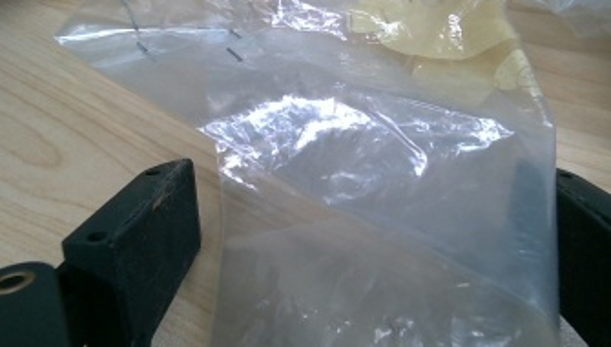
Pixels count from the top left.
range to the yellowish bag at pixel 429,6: 12.2 centimeters
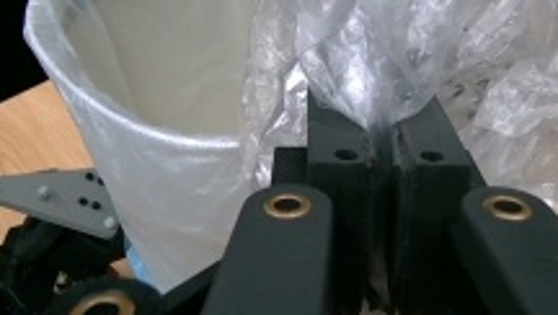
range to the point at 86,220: 29.6 centimeters
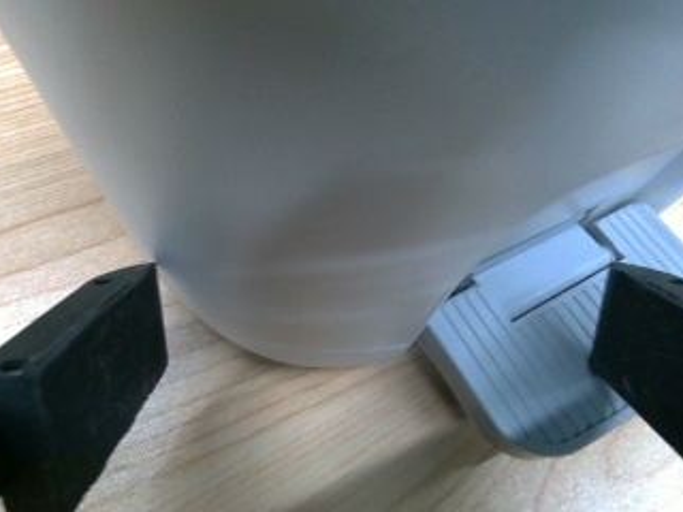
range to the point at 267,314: 7.9 centimeters
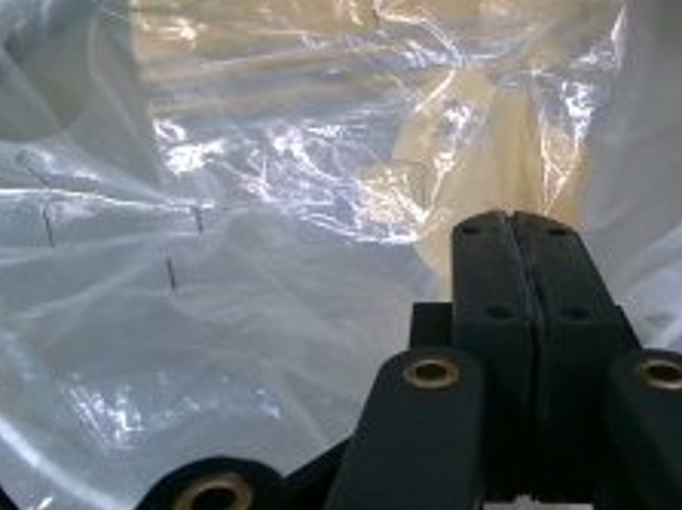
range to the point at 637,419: 6.3 centimeters
